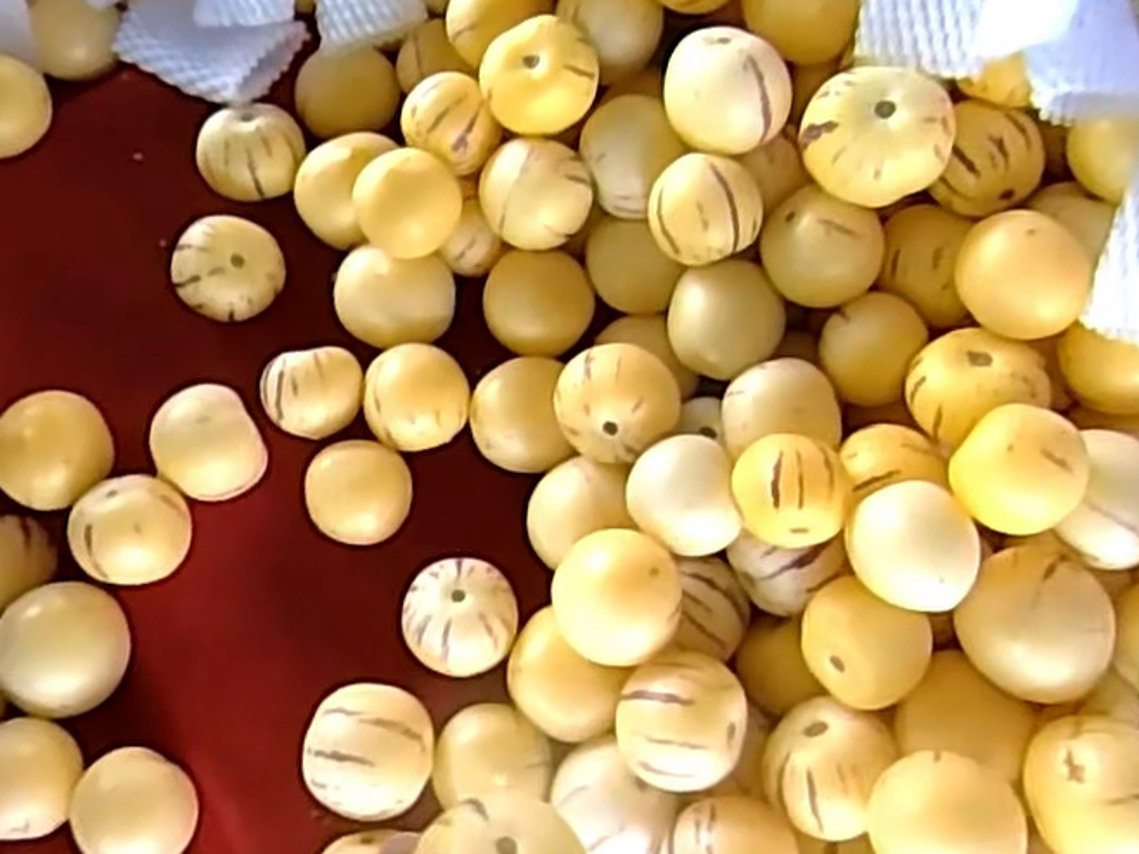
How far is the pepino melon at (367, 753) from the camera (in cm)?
46.9
